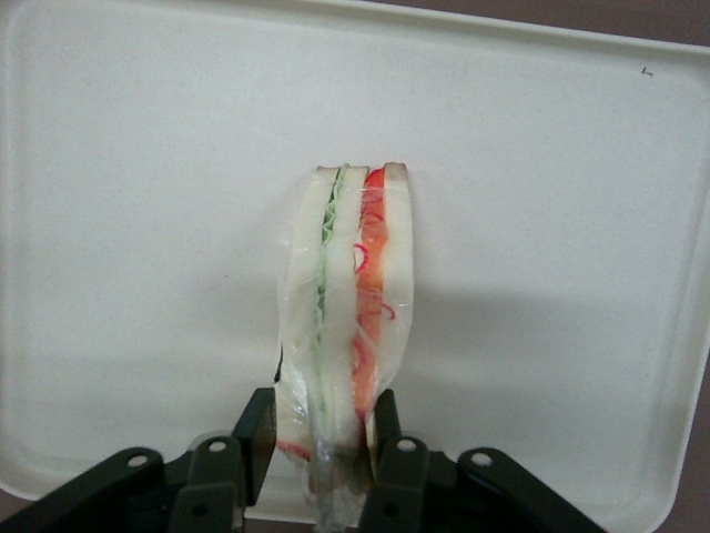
Tell me the distance from the camera to the spot at (224, 228). I need it in inches. Roughly is fine. Reply in plain English.
From the lens, the spot at (224, 228) is about 9 inches away.
Where in the image do you see the tray, and how far from the camera (in inches)? Not visible? Then just say "unknown".
(134, 222), 9 inches
